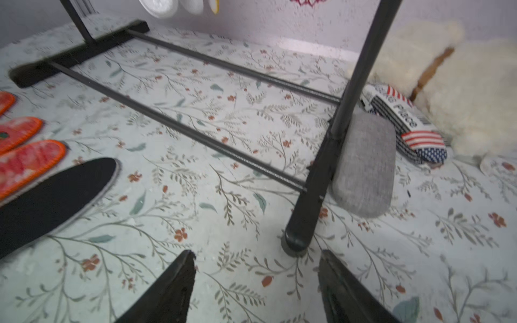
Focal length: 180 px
remaining stroke from the gripper tips to the grey case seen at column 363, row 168 - 0.122m.
L/R of the grey case w.r.t. gripper - Right.
